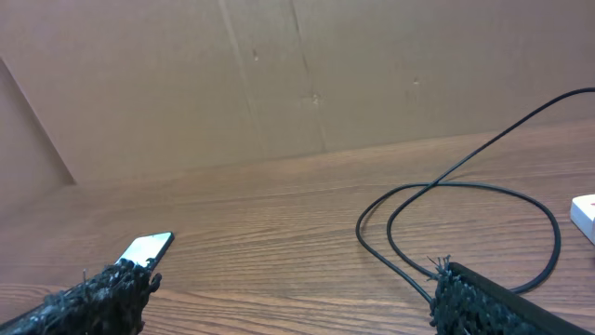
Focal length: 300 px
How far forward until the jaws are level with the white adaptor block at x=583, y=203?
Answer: 7 inches
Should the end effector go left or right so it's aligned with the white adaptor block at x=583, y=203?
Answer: right
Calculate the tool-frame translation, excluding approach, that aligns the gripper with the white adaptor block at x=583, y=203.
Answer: right by 11 inches / down by 3 inches
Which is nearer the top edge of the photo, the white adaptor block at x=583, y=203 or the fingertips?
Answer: the white adaptor block at x=583, y=203
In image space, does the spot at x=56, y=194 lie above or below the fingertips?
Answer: above
